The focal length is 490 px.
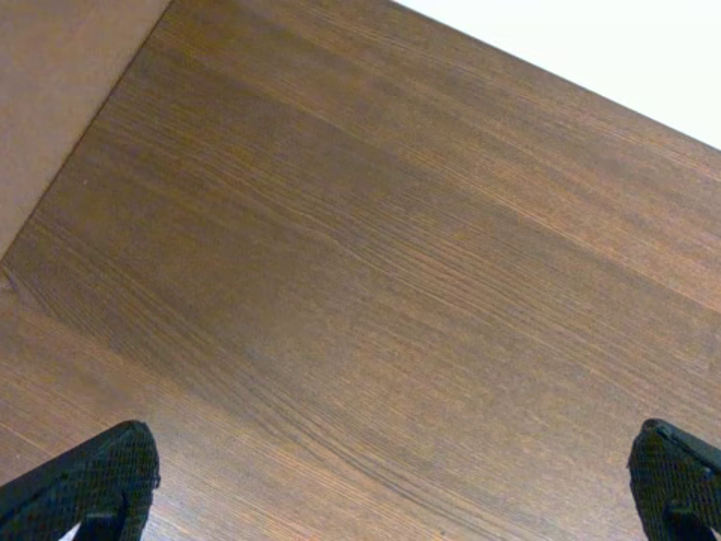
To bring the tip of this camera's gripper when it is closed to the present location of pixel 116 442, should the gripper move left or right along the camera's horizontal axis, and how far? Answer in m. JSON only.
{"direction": "left", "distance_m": 0.048}

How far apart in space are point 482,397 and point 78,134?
454 mm

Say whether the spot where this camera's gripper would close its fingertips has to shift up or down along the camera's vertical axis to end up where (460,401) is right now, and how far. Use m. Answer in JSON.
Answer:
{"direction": "down", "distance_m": 0.080}

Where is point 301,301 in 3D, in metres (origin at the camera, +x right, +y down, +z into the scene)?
(-0.052, 0.028, 0.445)

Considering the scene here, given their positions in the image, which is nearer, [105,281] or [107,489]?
[107,489]

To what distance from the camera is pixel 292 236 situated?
17.99 inches

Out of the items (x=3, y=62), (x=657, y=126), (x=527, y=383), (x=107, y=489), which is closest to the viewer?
(x=107, y=489)

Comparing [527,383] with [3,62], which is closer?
[527,383]

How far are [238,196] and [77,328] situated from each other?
185 millimetres

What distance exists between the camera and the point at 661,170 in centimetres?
44.3

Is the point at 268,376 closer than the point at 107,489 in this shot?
No

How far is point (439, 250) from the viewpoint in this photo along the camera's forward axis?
1.458ft

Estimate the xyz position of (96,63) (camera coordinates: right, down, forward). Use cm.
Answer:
(-26.0, -20.5, 50.3)

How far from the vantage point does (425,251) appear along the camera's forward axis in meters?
0.45

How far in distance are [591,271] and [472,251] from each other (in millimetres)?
110

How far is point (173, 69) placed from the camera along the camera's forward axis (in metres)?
0.50

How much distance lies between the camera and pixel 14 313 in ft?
1.52

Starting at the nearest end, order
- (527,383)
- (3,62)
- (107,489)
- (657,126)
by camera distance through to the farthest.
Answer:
(107,489) → (527,383) → (657,126) → (3,62)

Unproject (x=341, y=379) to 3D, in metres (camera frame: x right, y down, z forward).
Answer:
(-0.016, 0.095, 0.430)

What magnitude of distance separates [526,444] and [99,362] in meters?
0.38

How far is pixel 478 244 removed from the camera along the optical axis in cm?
44.3

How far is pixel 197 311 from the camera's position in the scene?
1.478 ft

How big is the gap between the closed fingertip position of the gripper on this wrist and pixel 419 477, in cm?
34.8

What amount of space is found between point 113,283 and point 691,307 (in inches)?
20.75

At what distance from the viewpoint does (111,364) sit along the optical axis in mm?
448

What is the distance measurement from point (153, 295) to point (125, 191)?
0.10m

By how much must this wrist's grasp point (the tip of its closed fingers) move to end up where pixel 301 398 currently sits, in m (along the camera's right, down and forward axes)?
(-0.058, 0.078, 0.335)
